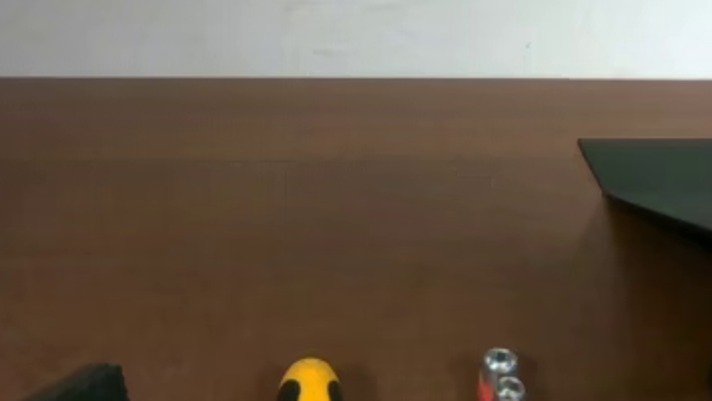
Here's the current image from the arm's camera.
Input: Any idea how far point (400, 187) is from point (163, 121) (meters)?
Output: 0.213 meters
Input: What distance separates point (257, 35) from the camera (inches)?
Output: Roughly 23.4 inches.
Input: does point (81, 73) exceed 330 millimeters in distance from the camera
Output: Yes
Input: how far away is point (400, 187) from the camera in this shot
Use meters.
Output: Point (400, 187) sits about 0.459 meters away.
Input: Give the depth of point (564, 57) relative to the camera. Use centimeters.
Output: 59.8 centimeters.
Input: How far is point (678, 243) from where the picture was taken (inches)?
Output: I'd estimate 15.5 inches.
